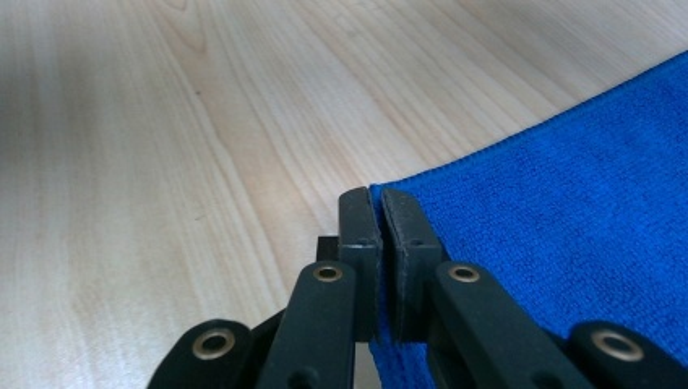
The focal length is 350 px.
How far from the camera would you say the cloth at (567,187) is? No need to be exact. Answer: 12 cm.
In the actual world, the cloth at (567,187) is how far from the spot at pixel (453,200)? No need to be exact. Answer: 4 cm.
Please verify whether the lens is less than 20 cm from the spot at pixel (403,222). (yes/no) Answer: Yes.
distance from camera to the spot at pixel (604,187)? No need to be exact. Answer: 12 cm.
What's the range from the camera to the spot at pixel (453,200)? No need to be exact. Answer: 12 cm.
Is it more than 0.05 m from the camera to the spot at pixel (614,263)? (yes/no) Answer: Yes.
